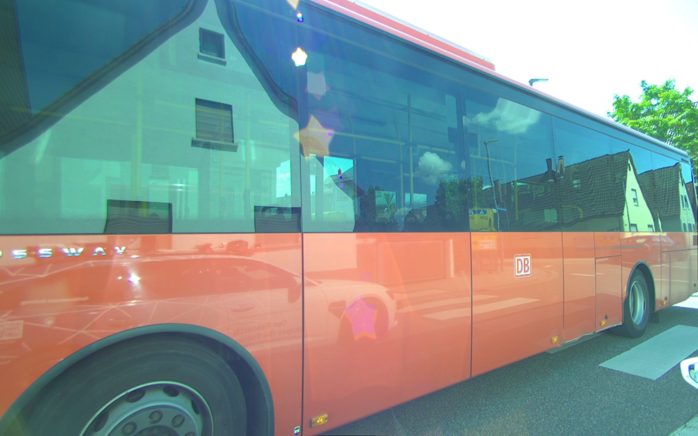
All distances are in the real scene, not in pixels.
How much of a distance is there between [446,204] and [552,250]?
5.55 ft

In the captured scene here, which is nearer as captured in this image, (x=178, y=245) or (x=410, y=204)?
(x=178, y=245)

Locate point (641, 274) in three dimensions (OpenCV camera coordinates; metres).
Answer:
(4.15, 0.74, 5.14)

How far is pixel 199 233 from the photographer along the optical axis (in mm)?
1733

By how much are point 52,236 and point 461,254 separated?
254 centimetres

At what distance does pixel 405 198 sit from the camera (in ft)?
8.49

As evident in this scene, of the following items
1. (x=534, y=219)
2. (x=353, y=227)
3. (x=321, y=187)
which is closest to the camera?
(x=321, y=187)

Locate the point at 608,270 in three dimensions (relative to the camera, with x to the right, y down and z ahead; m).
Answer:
(3.22, 0.60, 4.49)

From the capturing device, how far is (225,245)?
1763mm

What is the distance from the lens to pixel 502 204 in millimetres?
3129

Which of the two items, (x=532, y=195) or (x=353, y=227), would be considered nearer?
(x=353, y=227)

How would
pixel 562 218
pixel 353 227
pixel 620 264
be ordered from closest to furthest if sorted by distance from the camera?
pixel 353 227 → pixel 562 218 → pixel 620 264

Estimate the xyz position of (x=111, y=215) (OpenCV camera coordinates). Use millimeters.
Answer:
(-1036, -21, 1544)

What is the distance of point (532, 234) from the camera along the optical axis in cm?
351

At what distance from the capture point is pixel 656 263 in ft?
18.0

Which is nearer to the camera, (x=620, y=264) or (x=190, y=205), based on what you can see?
(x=190, y=205)

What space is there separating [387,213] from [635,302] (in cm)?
502

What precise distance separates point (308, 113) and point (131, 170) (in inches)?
39.4

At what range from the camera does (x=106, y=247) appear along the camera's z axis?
1496 millimetres

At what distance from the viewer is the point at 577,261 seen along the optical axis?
4.01 metres

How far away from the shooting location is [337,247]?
7.27 feet

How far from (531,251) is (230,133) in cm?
296

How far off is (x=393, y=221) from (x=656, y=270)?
5395mm
